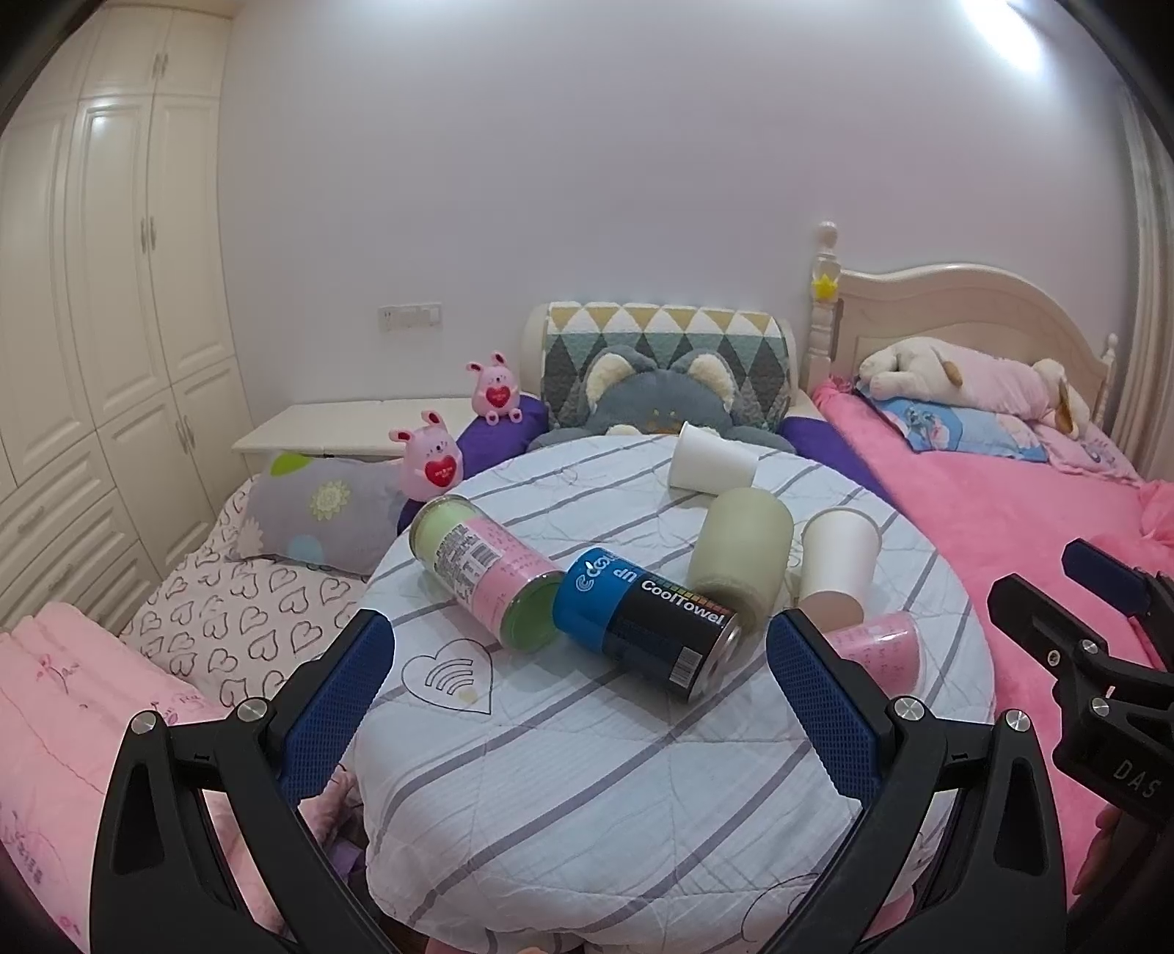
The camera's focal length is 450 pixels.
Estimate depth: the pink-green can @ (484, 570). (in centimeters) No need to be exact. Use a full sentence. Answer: The z-distance from the camera to the pink-green can @ (484, 570) is 29 centimeters.
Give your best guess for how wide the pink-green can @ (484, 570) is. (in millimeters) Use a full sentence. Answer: Width-wise, the pink-green can @ (484, 570) comes in at 61 millimeters.
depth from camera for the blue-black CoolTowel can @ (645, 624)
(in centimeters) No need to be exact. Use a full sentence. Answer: The camera is separated from the blue-black CoolTowel can @ (645, 624) by 26 centimeters.
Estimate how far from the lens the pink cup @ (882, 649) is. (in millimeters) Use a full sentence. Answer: The pink cup @ (882, 649) lies at roughly 210 millimeters from the camera.
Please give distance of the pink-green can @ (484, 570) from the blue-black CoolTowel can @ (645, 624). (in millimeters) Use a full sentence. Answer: The pink-green can @ (484, 570) and the blue-black CoolTowel can @ (645, 624) are 110 millimeters apart.
